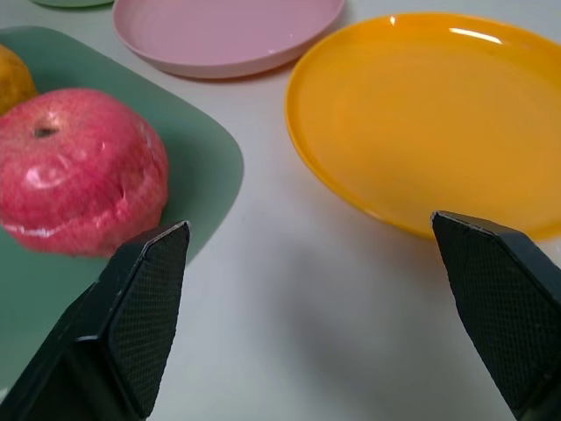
Input: Checking: how far is the yellow-orange plate at column 421, row 115 from my camera right now (m)? Round it. Digits only. Not visible? Then just say 'NOT_FOUND'.
Output: 0.24
Input: Locate an apple with one point. Not visible? Then just say 'NOT_FOUND'.
Output: column 74, row 171
